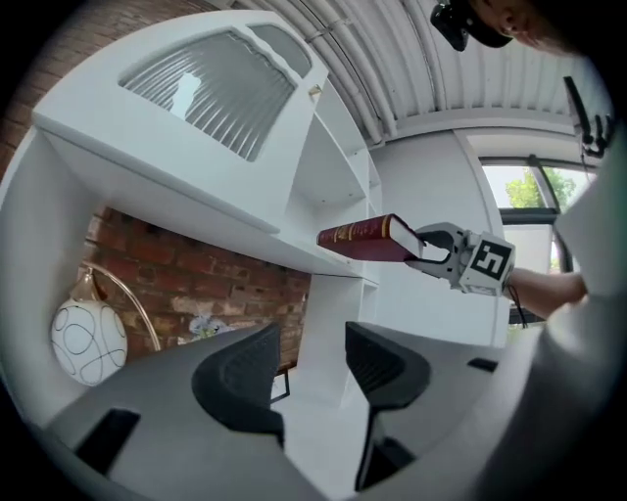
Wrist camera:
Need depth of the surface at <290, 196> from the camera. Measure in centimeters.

55.3 cm

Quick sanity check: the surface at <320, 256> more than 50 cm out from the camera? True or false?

false

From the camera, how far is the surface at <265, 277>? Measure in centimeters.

53.4 cm

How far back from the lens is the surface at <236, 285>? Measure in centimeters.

44.1 cm

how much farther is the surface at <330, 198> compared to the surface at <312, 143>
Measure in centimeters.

25.2 cm

